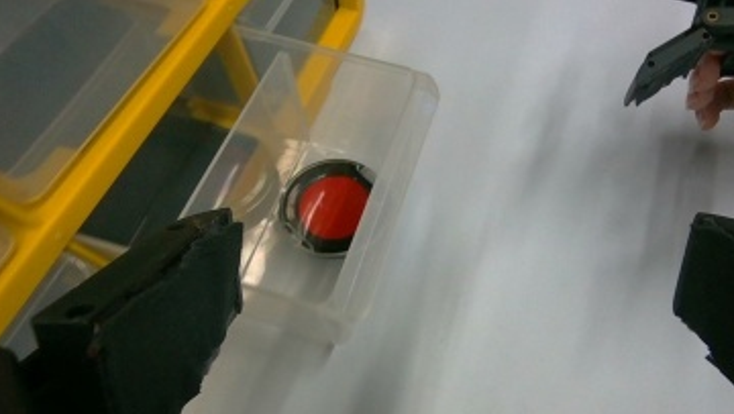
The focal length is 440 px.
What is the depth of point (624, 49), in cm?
35.9
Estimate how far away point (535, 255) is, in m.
0.274
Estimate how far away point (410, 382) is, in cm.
23.8
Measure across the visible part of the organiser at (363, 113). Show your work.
True span ≈ 8.2 cm
Edges: (217, 159), (396, 214)
Apparent span = √((396 − 217)² + (214 − 159)²) = 187 px
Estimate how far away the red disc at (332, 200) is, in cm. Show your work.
True span ≈ 3.8 cm
Edges: (319, 237), (342, 176)
Apparent span = √((342 − 319)² + (237 − 176)²) = 65 px
Distance = focal length × true span ÷ apparent span = 440 × 3.8 ÷ 65 = 25.7 cm
